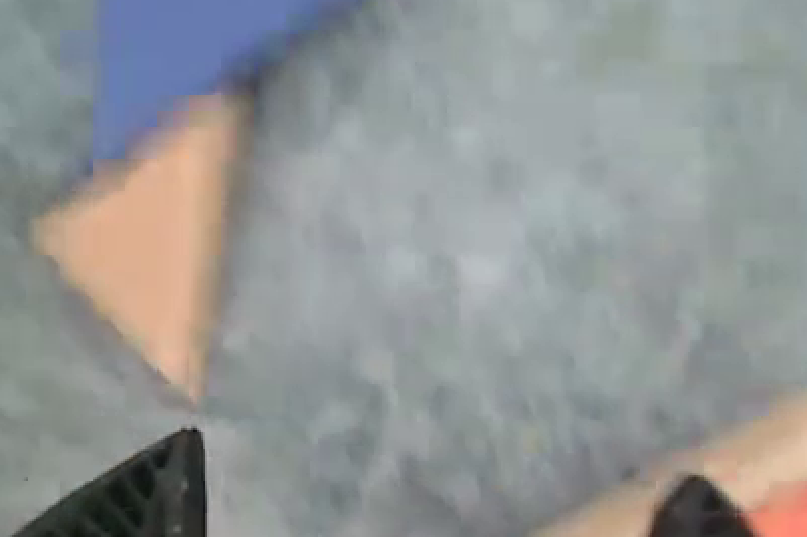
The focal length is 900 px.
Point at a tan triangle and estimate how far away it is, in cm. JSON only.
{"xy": [135, 240], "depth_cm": 13.4}
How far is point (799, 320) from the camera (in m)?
0.15
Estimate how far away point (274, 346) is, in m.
0.15
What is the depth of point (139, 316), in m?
0.14
